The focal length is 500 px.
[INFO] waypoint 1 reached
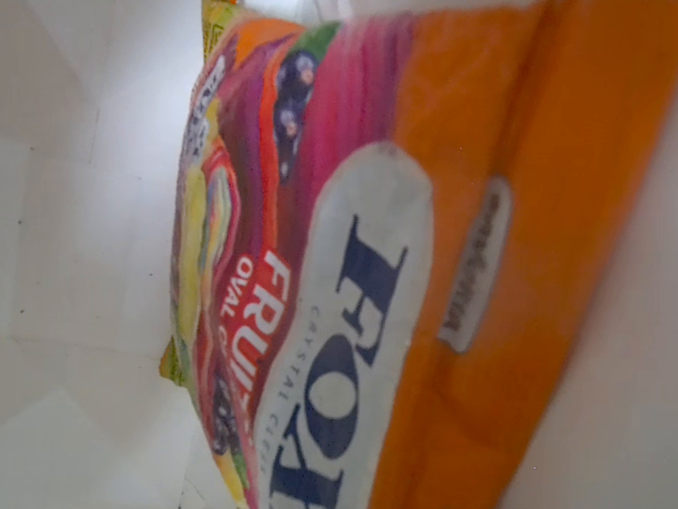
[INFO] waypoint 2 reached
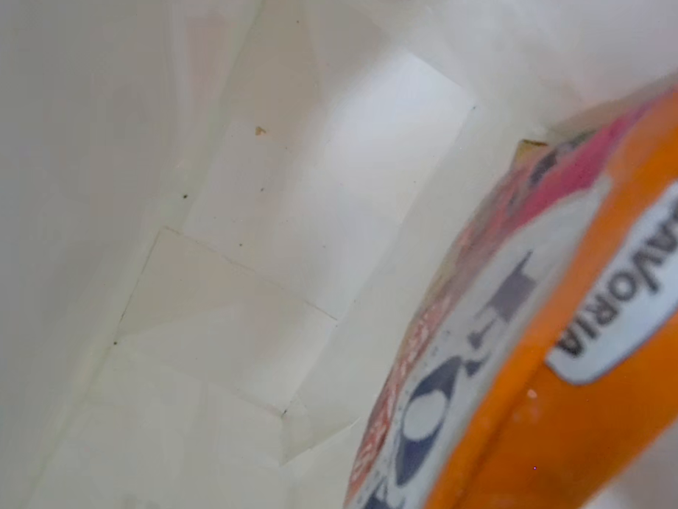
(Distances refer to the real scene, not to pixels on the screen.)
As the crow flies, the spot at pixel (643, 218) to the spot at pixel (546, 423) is 2.6 centimeters.
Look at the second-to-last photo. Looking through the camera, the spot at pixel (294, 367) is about 8.7 centimeters away.
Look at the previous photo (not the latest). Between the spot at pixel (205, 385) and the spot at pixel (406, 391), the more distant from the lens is the spot at pixel (205, 385).
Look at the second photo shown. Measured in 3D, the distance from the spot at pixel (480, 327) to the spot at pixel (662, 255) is 2.6 centimeters.
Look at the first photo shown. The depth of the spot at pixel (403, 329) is 7.2 centimeters.
